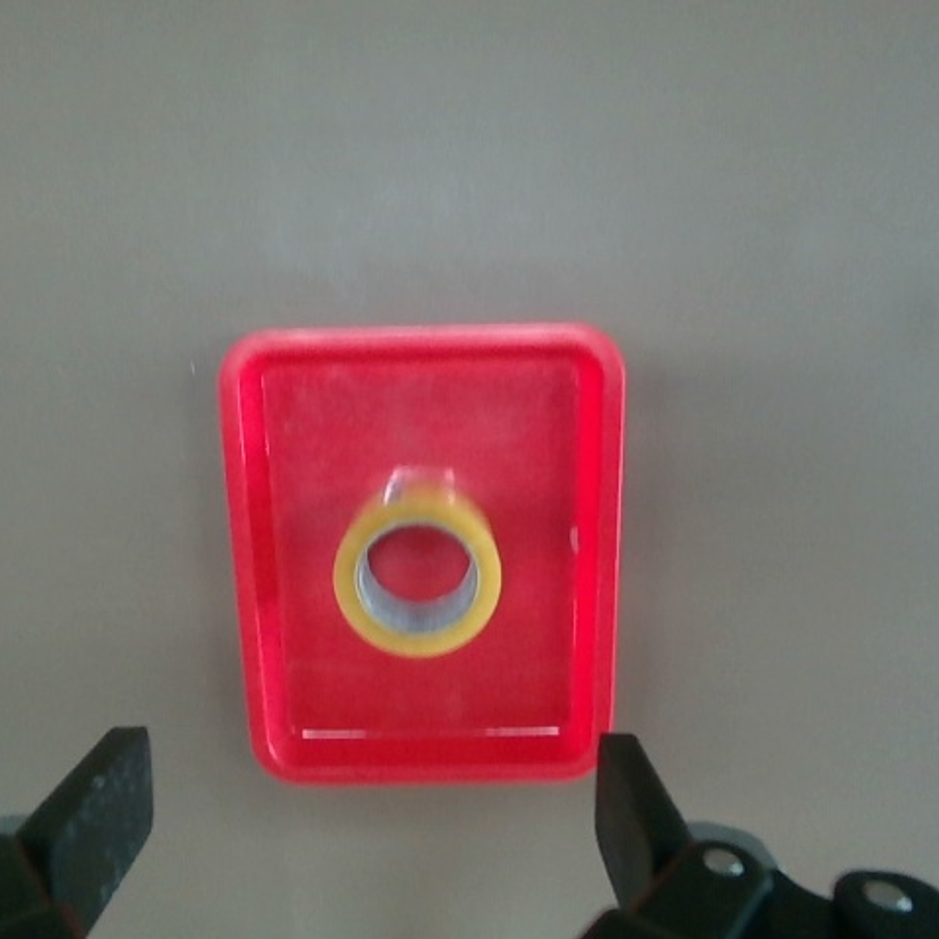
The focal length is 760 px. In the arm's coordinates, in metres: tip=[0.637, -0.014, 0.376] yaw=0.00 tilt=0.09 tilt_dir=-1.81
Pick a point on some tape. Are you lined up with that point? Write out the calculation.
Tape: at (401, 627)
Going straight down, the gripper lands at: (421, 452)
Offset right in the image ~ -0.013 m
Offset up in the image ~ -0.114 m
Image right, in the arm's axes = (cos(yaw), sin(yaw)) = (cos(0.00), sin(0.00)) = (1.000, 0.000)
Image up, in the arm's axes = (-sin(yaw), cos(yaw)) = (0.000, 1.000)
Move = offset right * image right + offset up * image up = -0.013 * (1.000, 0.000) + (-0.114) * (0.000, 1.000) = (-0.013, -0.114) m
Goal = tip + move = (0.637, -0.014) + (-0.013, -0.114) = (0.624, -0.128) m
Length of the move = sqrt((-0.013)**2 + (-0.114)**2) = 0.115 m
Lined up (within 0.02 m)? 0.115 >= 0.02, so no
